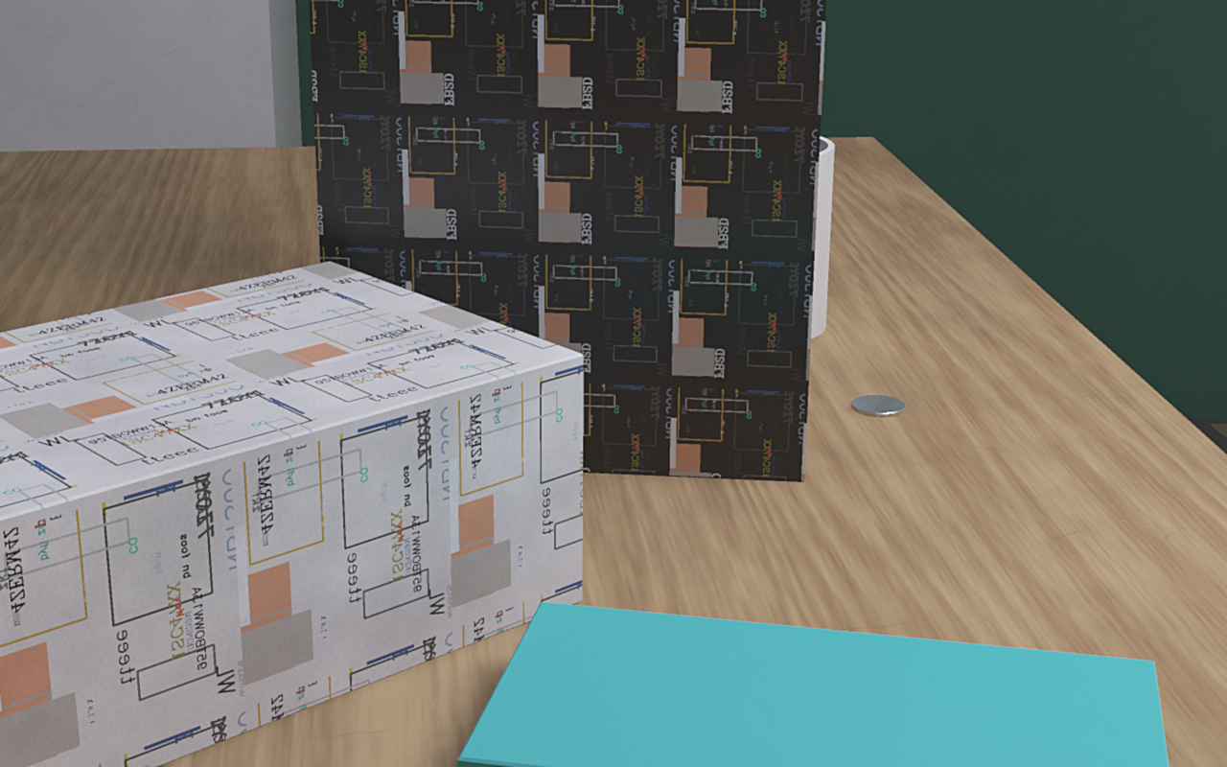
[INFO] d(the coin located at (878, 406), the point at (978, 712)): 31.8 centimeters
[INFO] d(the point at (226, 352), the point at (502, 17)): 17.8 centimeters
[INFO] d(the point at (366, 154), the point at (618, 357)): 12.8 centimeters
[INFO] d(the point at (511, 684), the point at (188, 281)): 53.2 centimeters
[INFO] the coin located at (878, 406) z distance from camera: 87.2 centimeters
